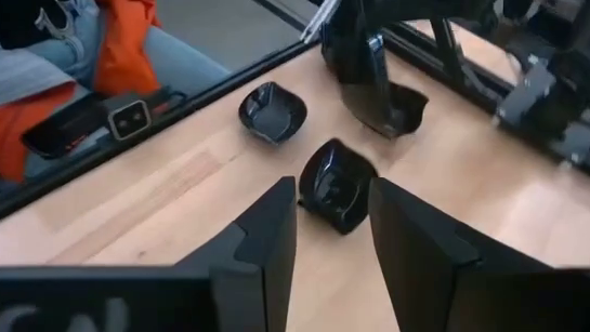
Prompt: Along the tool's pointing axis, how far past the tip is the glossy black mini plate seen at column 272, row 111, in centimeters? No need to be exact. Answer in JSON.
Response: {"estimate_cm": 39}

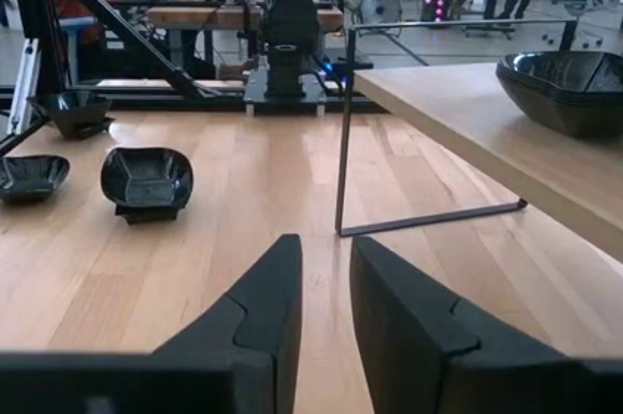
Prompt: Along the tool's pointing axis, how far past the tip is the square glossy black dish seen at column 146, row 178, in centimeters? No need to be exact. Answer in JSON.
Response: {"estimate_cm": 38}

